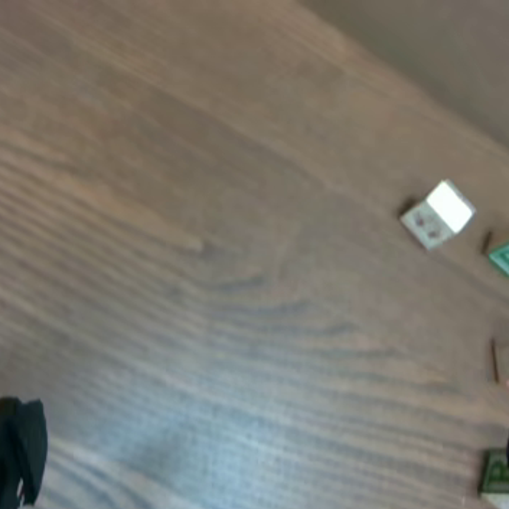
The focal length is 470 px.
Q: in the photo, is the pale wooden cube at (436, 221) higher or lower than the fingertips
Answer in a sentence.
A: The pale wooden cube at (436, 221) is higher in the photo.
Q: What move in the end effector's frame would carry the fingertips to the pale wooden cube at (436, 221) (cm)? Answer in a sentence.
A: Go 12 cm to the right, 4 cm down and 23 cm forward.
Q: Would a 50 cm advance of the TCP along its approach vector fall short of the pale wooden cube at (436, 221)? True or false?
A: False.
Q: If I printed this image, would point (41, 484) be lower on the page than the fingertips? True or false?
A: True.
